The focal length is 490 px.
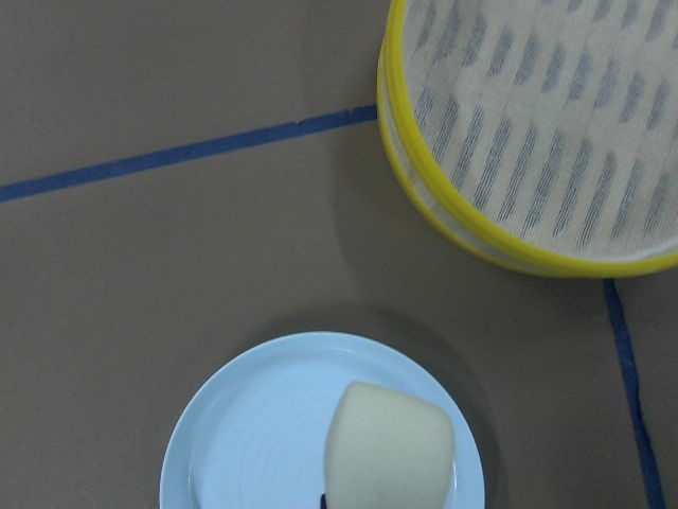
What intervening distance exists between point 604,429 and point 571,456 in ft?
0.085

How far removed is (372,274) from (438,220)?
5.2cm

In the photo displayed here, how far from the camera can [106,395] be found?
1.008 ft

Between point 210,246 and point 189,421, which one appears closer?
point 189,421

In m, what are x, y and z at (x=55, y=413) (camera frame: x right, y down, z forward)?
(-0.178, 0.098, 0.307)

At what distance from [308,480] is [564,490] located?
0.156 meters

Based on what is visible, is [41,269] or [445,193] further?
[41,269]

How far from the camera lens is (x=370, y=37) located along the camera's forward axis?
310 millimetres

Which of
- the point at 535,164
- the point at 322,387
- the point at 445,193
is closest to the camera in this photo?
the point at 445,193

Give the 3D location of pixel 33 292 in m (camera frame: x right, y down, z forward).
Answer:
(-0.193, 0.022, 0.309)

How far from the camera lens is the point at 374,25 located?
12.19 inches

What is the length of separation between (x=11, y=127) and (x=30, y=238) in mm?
72

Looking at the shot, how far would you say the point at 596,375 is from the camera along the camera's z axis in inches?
11.90

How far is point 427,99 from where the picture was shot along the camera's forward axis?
277 millimetres

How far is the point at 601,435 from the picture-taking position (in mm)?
301

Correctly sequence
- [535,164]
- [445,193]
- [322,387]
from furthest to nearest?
[322,387] > [535,164] > [445,193]

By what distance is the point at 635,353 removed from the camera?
302 mm

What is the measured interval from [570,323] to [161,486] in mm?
262

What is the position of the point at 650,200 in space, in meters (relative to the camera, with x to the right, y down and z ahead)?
(0.174, -0.031, 0.274)

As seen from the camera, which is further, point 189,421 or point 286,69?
point 286,69

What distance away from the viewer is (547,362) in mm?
303

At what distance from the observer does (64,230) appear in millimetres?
310

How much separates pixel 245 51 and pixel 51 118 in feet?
0.427
